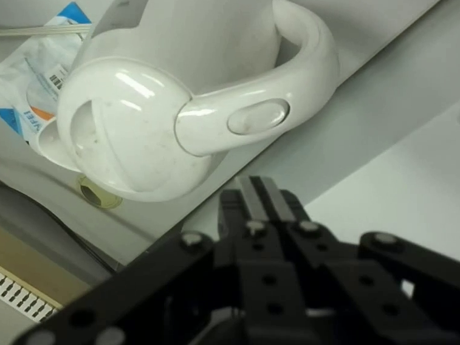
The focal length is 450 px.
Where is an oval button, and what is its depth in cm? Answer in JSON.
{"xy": [259, 117], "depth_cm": 25.4}
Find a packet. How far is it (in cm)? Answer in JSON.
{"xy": [28, 75], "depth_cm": 57.3}
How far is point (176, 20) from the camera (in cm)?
29.0
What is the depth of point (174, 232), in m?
0.663
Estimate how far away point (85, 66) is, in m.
0.273
